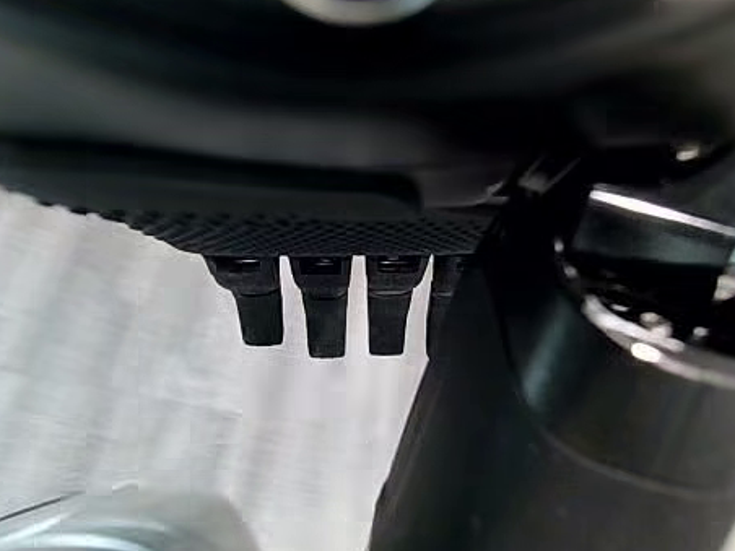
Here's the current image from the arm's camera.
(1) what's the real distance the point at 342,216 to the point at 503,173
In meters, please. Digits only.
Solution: 0.025
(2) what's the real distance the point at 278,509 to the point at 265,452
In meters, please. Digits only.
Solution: 0.074
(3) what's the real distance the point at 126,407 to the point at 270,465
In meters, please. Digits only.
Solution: 0.194
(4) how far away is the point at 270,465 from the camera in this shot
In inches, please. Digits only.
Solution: 24.9
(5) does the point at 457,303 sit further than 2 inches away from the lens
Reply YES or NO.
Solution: YES
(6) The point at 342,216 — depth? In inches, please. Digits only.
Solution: 3.0
